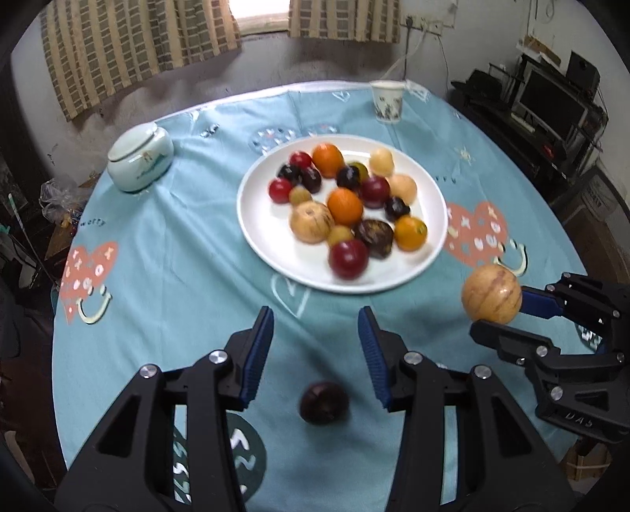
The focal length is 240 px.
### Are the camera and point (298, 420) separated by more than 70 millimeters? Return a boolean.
true

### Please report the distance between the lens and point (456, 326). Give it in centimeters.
About 21.8 centimeters.

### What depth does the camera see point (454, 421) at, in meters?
0.162 meters from the camera.

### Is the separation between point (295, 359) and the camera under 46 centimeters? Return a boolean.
true

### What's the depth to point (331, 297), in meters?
It's about 0.235 meters away.

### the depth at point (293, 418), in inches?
The camera is 6.9 inches from point (293, 418).

